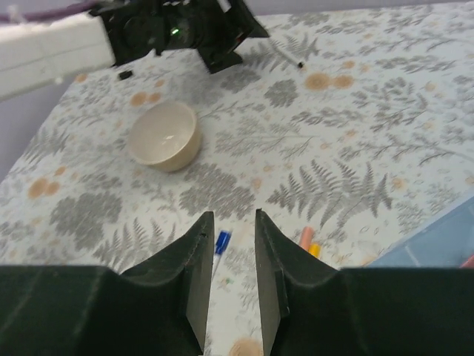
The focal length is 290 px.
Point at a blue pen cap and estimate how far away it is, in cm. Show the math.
Pixel: (224, 235)
Edges: (218, 254), (226, 231)
Size in the image = √((226 − 218)² + (254 − 231)²) = 24 px
Real size ≈ 3.1 cm
Distance from the camera = focal length × real size / size in the image = 290 × 3.1 / 24 = 37.5 cm
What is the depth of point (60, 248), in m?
0.479
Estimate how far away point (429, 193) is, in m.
0.345
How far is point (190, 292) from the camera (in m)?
0.074
